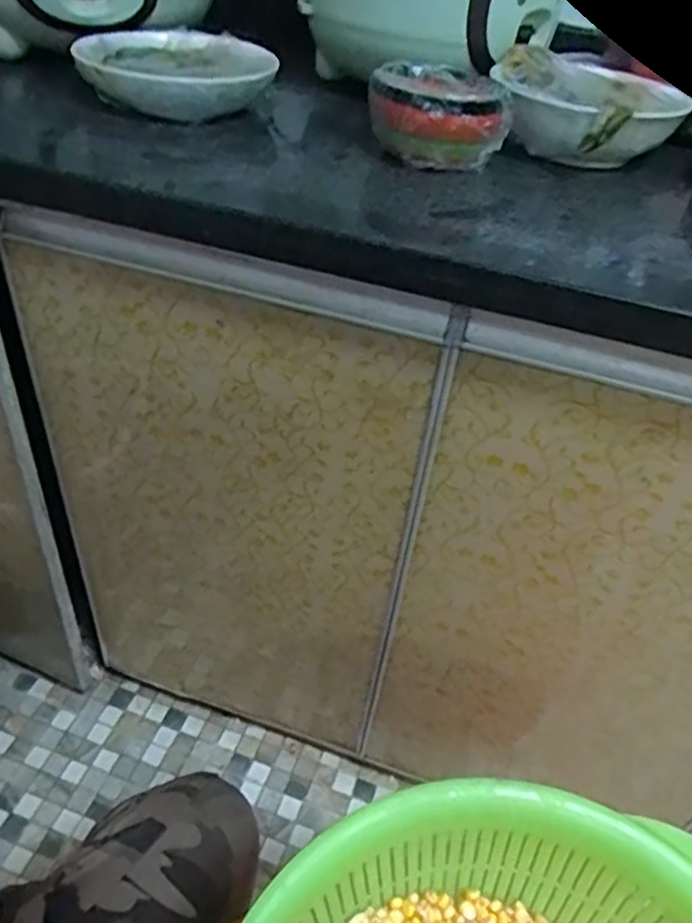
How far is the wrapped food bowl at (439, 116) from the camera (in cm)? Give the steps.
Edges: (370, 116), (512, 116)
Actual size: about 12.3 cm
Size in the image = 512 - 370 = 142 px
Focal length: about 700 px
Depth = focal length * actual size / size in the image = 700 * 12.3 / 142 = 60.6 cm
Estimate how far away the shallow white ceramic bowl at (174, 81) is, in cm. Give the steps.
Edges: (70, 54), (279, 69)
Actual size: about 19.7 cm
Size in the image = sqrt((279 - 70)^2 + (69 - 54)^2) = 210 px
Depth = focal length * actual size / size in the image = 700 * 19.7 / 210 = 65.7 cm
